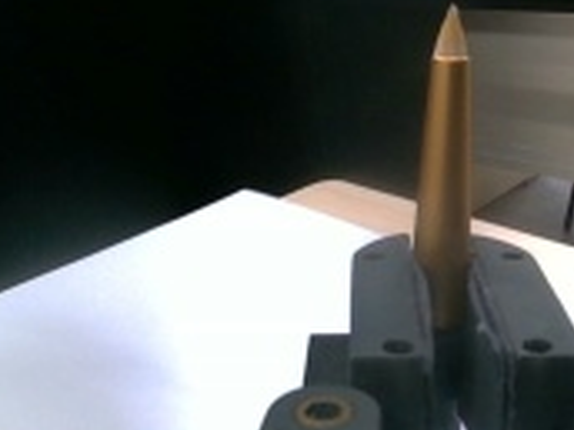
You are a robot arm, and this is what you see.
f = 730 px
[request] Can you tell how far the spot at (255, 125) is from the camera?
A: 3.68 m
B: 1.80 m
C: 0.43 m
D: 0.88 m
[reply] B: 1.80 m
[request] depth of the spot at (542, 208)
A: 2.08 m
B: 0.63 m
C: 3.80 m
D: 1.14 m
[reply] A: 2.08 m
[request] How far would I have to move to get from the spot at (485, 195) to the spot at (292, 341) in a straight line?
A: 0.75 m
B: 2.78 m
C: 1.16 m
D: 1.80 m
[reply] D: 1.80 m
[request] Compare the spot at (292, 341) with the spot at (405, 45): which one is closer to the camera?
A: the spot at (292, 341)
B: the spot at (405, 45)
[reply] A: the spot at (292, 341)
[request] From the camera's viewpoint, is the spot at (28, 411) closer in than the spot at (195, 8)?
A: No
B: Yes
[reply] B: Yes
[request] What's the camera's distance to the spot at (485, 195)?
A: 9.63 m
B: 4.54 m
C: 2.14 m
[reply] C: 2.14 m
